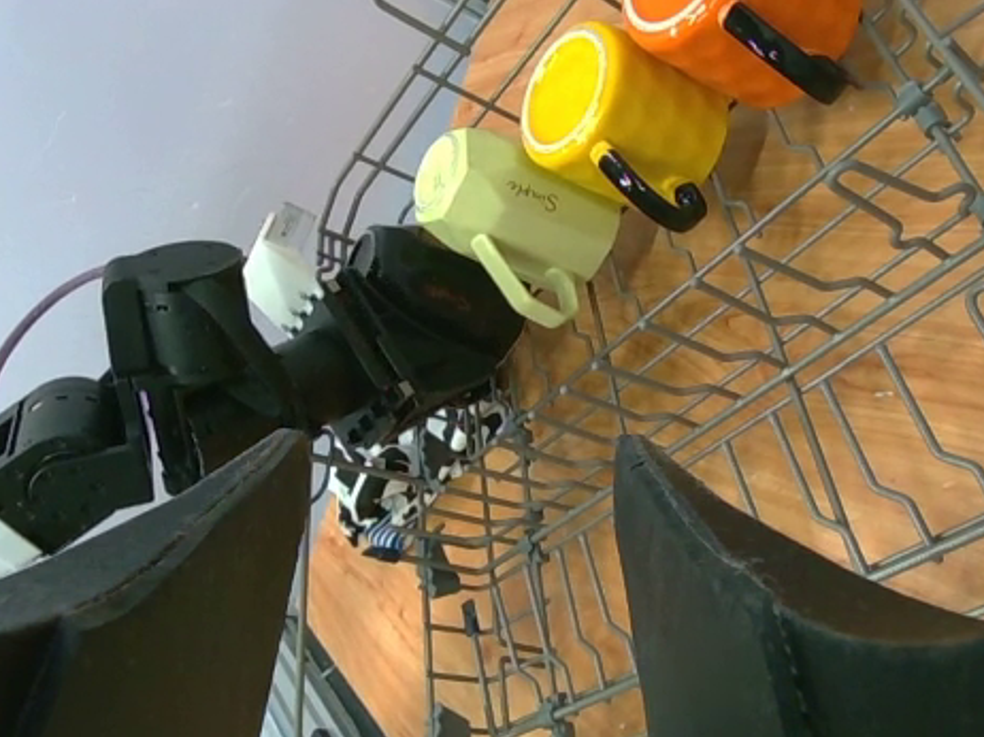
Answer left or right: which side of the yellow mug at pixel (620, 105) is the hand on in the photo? left
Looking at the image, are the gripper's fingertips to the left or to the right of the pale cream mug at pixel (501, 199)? left
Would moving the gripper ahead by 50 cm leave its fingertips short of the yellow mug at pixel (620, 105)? no
